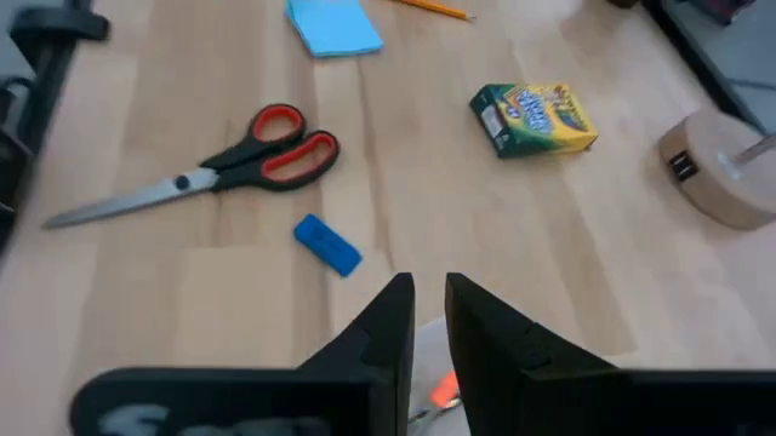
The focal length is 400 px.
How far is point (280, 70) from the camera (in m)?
0.349
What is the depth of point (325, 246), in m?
0.270
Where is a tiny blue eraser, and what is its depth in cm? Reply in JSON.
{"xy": [313, 234], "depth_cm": 27.1}
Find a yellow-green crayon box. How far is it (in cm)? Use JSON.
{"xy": [535, 120], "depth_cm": 36.7}
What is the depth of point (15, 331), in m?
0.206
